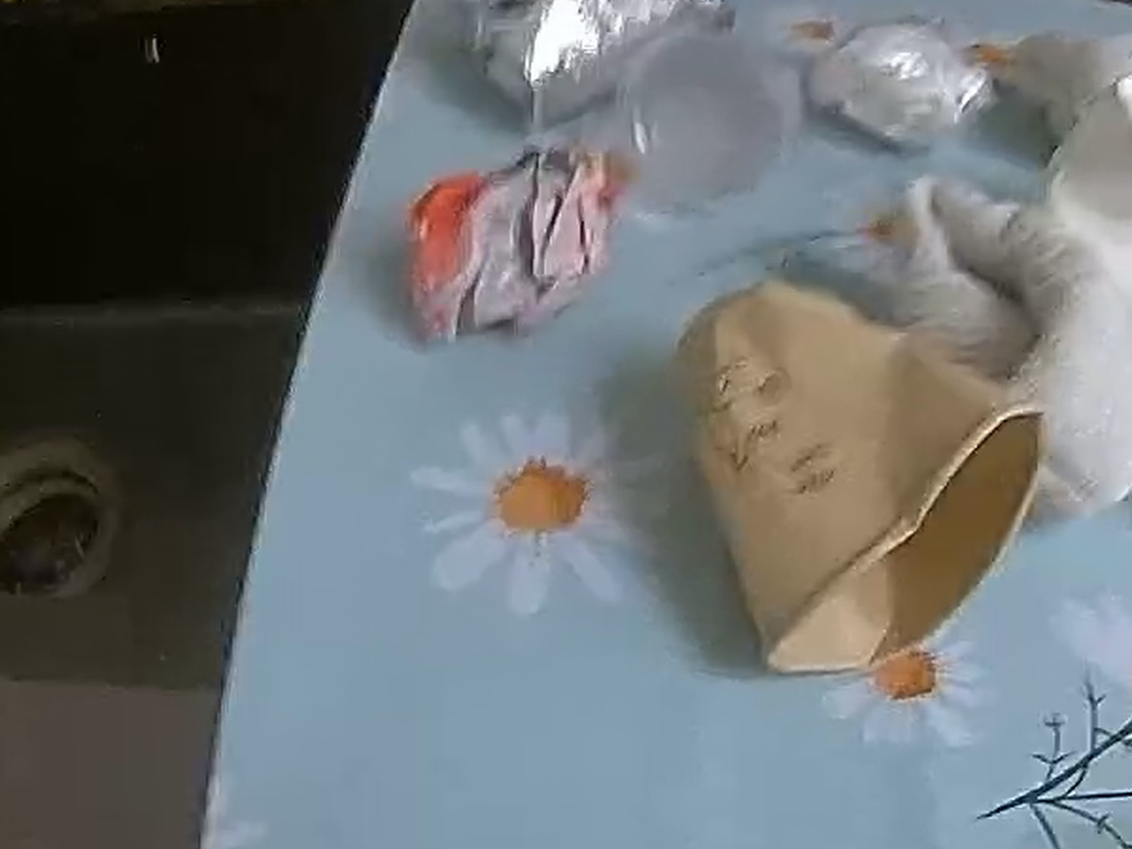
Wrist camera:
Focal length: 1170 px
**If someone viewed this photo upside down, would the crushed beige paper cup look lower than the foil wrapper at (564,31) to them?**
No.

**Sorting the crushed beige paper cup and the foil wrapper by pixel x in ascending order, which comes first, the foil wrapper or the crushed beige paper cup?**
The foil wrapper.

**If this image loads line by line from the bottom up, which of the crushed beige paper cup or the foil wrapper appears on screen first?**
The crushed beige paper cup.

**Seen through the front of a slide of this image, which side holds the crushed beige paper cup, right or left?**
Right.

